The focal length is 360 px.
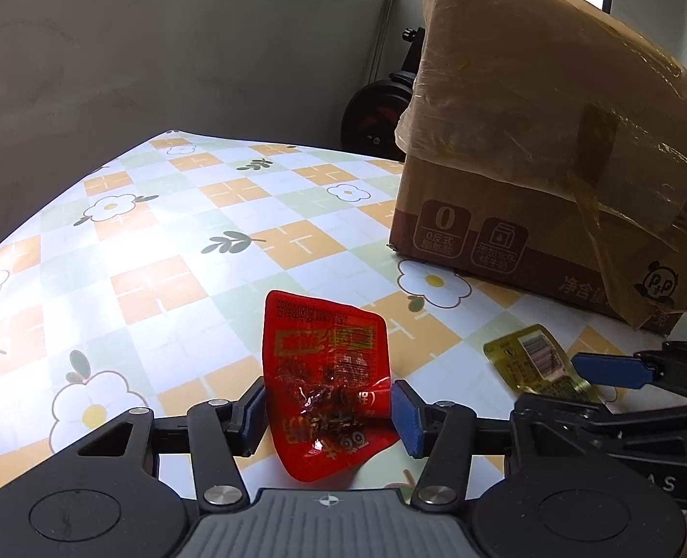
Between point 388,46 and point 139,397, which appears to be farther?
point 388,46

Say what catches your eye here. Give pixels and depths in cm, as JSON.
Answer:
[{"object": "gold packet", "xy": [526, 358], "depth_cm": 19.2}, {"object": "checked flower-pattern cloth", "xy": [167, 265], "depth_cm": 23.3}, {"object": "red snack packet", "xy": [332, 363], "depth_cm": 15.4}, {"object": "box", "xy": [531, 168], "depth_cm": 20.6}]

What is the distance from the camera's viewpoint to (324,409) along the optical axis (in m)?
0.140

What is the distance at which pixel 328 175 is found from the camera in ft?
1.288

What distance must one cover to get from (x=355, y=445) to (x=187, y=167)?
0.363 meters

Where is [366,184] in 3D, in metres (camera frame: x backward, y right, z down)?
(-0.383, 0.025, -0.101)

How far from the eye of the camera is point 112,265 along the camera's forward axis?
0.226m

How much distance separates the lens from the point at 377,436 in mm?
144

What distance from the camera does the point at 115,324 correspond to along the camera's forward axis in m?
0.183

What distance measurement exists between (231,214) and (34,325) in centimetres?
18.3

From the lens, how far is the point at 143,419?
0.276 feet

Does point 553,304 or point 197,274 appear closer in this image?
point 197,274

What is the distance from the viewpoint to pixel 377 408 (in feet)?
0.478

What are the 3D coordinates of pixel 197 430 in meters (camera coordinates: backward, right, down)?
(-0.084, -0.038, 0.039)

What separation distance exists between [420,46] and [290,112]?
20.73 inches

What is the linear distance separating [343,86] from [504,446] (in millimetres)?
1512

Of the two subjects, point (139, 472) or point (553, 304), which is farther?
point (553, 304)

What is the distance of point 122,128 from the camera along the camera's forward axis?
816 millimetres
